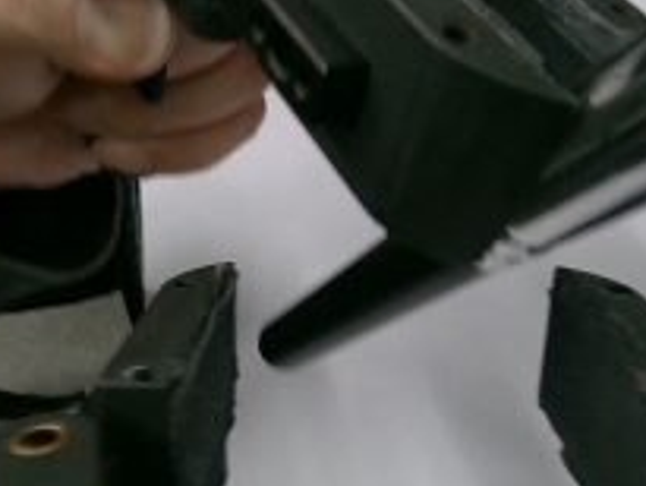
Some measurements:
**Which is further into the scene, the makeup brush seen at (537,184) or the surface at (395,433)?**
The surface at (395,433).

